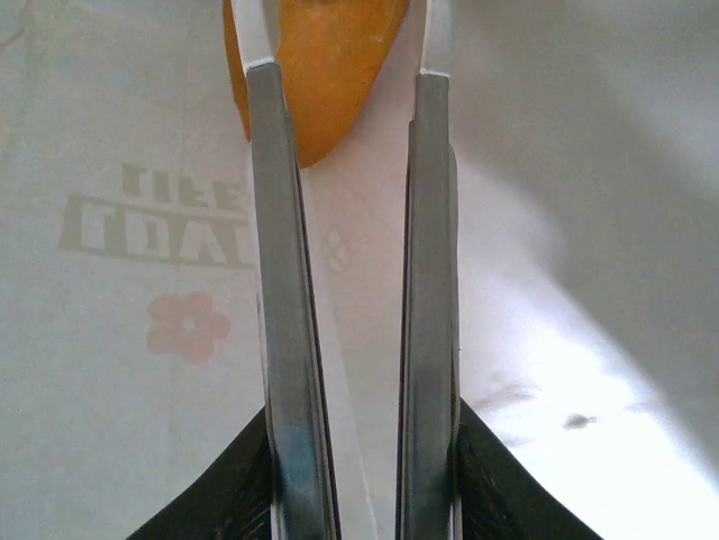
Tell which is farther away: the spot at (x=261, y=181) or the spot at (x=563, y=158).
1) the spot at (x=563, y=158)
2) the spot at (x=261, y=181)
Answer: 1) the spot at (x=563, y=158)
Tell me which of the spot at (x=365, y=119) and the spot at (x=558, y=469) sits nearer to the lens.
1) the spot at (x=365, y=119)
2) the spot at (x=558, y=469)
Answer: 2) the spot at (x=558, y=469)
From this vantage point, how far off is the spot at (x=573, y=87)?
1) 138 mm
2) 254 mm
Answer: 1) 138 mm
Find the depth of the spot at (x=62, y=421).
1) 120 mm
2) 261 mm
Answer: 2) 261 mm
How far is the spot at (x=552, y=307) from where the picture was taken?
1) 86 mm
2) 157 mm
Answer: 2) 157 mm
